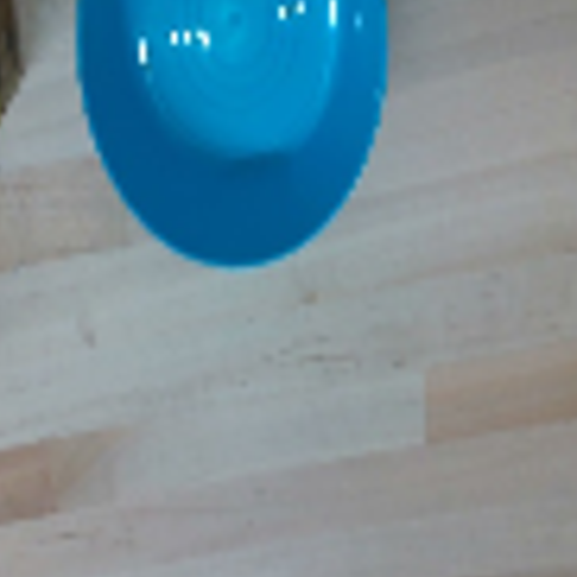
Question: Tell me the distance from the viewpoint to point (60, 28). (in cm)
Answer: 32.7 centimeters.

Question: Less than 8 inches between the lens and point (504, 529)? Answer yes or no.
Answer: No.

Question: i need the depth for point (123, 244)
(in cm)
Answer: 36.4 centimeters.

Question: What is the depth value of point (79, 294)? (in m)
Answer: 0.373 meters.

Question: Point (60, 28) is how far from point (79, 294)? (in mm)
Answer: 96 millimeters.

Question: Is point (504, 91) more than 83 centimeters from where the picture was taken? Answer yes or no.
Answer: No.

